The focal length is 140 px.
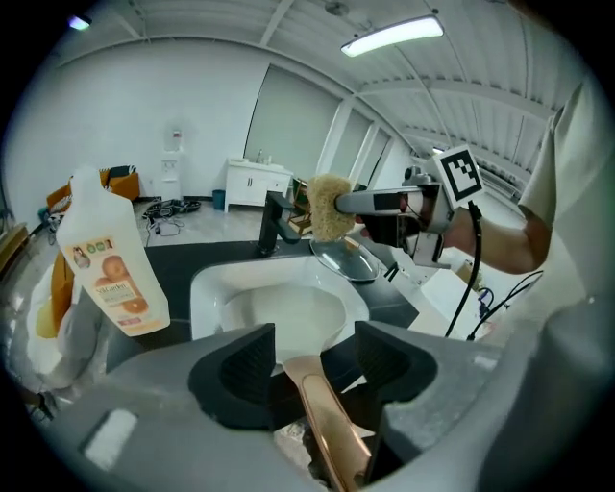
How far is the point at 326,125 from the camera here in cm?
238.3

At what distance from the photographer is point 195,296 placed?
0.888 feet

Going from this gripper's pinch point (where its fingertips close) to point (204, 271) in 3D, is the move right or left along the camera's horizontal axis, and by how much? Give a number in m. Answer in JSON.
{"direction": "left", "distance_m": 0.284}

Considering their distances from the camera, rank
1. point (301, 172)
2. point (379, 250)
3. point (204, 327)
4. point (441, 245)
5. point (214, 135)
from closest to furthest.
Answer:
1. point (441, 245)
2. point (204, 327)
3. point (379, 250)
4. point (214, 135)
5. point (301, 172)

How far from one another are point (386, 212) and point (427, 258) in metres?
0.09

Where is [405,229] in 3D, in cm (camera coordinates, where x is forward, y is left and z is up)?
(18.3, -13.4, 2.9)

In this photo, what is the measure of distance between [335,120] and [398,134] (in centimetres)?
192.0

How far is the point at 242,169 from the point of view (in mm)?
1800

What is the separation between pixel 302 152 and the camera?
2568mm

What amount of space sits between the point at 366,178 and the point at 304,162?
1.85 meters

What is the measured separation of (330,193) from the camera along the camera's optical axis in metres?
0.19

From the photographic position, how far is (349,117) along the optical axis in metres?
2.41

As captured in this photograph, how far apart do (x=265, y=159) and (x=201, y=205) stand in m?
1.38

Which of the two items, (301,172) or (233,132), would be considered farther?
(301,172)

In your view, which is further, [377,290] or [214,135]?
[214,135]

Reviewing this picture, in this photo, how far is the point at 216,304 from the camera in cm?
29.4

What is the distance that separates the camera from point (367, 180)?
3.62m

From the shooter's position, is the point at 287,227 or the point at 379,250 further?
the point at 379,250

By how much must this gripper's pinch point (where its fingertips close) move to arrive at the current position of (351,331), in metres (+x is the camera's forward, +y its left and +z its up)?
(0.214, -0.091, -0.147)

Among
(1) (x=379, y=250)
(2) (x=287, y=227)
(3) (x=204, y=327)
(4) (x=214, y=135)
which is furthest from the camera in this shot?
(4) (x=214, y=135)

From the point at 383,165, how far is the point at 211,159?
394.1cm

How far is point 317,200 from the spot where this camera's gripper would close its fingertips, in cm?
14.3

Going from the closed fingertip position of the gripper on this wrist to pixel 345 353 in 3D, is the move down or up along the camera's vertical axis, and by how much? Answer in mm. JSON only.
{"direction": "down", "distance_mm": 176}

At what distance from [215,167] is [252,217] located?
3.569 feet

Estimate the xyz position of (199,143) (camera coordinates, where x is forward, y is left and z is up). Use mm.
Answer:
(1610, 1720, 1643)

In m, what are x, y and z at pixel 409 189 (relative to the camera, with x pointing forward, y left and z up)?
(0.149, -0.120, 0.073)

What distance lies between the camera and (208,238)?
149.7 cm
